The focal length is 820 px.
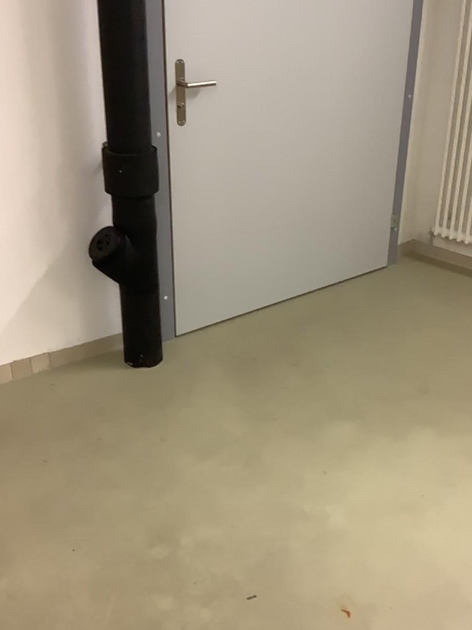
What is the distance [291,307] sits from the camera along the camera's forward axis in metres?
3.75

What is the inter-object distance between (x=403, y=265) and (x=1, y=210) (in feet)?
7.24

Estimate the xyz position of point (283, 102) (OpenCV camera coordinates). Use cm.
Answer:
(20, -88, 345)

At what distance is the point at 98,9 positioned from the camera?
2.81 metres

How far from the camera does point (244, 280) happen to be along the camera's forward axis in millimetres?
3646

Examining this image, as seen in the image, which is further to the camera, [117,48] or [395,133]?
[395,133]

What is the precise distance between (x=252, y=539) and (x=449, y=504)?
620 millimetres

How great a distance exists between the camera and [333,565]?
220 cm

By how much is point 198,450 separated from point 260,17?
168 cm

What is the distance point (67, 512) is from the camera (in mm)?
2402

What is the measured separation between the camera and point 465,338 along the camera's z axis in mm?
3474

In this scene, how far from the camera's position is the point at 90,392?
3.04 meters

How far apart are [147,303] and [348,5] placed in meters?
1.53

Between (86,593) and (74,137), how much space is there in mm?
1606

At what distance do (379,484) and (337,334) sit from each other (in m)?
1.07

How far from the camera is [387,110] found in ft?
12.7

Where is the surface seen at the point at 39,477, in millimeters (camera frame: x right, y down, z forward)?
(-606, 503, 2557)

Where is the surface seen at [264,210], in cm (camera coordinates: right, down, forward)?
(12, -45, 359)

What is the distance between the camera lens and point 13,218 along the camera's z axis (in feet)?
9.61
